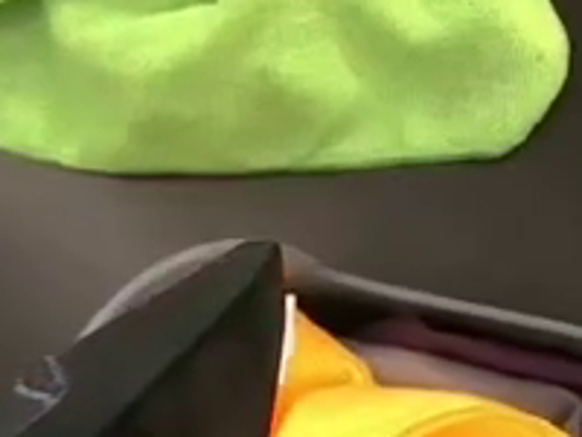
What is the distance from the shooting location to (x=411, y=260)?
0.347 meters

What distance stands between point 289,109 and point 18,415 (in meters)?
0.277

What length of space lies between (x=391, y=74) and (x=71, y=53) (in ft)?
0.395

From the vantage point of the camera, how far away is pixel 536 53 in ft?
1.076

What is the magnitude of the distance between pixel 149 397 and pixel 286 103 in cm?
27.5

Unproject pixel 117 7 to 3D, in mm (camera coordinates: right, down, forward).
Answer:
(-64, -81, 372)

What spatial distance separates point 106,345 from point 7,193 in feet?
1.071

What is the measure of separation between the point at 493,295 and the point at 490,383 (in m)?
0.071

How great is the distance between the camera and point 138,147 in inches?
14.11

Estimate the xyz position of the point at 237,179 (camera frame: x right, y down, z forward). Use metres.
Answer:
(-0.019, -0.016, 0.370)

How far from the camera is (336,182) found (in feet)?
1.180

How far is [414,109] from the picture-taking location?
0.341m

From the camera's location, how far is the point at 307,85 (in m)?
0.341

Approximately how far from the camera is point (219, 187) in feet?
1.219

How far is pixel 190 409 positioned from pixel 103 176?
1.030 ft

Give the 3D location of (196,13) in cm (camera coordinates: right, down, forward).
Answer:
(-3.3, -7.5, 34.9)

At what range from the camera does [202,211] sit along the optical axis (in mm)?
372

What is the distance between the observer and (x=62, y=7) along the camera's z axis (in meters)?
0.375
